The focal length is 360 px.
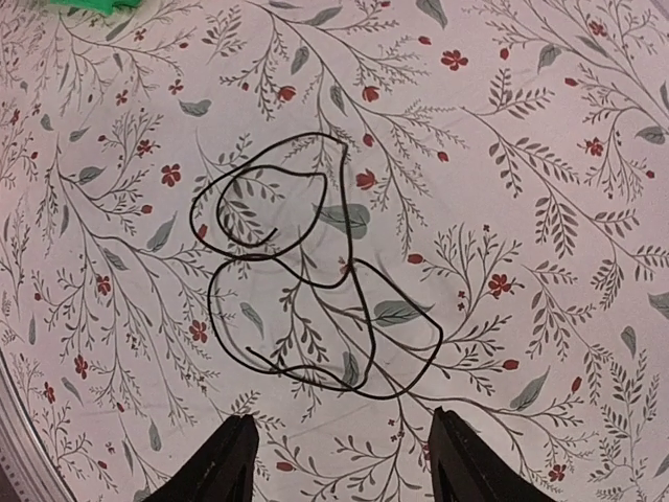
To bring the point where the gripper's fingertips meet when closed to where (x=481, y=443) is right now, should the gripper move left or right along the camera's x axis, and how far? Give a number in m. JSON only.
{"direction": "right", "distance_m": 0.033}

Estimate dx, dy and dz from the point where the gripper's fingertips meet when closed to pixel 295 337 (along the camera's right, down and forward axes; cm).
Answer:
(-2.5, -0.1, 10.7)

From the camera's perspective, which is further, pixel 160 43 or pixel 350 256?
pixel 160 43

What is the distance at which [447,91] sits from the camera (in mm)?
198

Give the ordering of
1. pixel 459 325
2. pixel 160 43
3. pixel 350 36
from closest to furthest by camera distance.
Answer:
1. pixel 459 325
2. pixel 350 36
3. pixel 160 43

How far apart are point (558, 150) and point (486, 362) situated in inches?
5.36

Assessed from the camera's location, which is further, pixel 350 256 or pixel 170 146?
pixel 170 146

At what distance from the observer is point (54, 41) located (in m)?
0.258

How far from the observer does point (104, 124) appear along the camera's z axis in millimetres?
233

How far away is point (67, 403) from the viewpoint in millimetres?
223

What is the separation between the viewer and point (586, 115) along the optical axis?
0.184 meters

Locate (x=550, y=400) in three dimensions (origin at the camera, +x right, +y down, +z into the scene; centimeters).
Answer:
(13.0, 9.2, 17.6)

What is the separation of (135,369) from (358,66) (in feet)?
0.834

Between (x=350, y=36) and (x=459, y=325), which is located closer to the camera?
(x=459, y=325)

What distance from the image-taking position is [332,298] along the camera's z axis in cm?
19.9

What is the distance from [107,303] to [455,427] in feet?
0.795

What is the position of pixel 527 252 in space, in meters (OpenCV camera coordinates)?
(0.110, 0.002, 0.185)

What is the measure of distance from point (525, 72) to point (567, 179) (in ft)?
0.246

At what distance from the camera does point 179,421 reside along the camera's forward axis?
207 millimetres

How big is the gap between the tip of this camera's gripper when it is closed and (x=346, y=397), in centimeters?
10.6

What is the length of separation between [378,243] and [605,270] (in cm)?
14.5

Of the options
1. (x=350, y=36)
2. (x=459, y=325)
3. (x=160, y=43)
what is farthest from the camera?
(x=160, y=43)

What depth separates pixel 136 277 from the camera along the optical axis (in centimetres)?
21.8

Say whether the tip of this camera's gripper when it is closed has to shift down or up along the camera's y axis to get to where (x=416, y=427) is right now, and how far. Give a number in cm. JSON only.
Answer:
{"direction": "down", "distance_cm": 5.2}

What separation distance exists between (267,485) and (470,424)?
13.6 centimetres

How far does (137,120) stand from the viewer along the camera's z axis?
0.227m

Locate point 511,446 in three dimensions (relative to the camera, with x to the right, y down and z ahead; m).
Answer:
(0.108, 0.121, 0.178)
